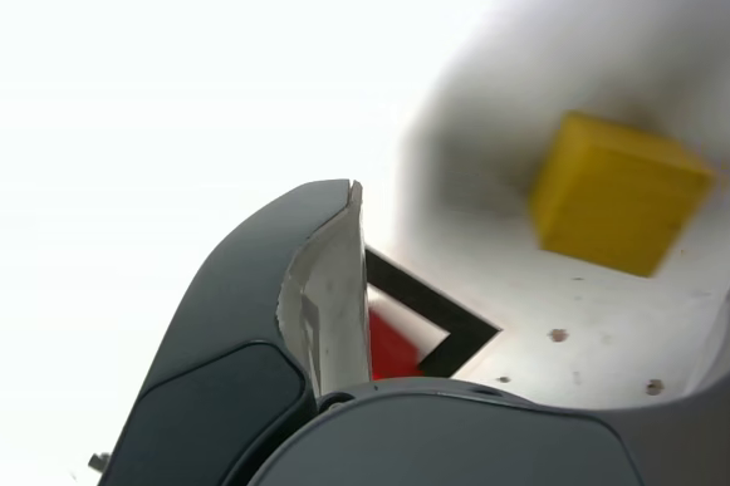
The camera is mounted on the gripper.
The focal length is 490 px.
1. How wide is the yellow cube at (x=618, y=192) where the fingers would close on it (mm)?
54 millimeters wide.
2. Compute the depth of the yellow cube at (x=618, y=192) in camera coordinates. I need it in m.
Maybe 0.156 meters.
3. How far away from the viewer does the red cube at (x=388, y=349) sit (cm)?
Around 23.5 centimeters.
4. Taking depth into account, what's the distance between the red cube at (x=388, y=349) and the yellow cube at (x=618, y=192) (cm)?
Somewhere around 12.5 centimeters.
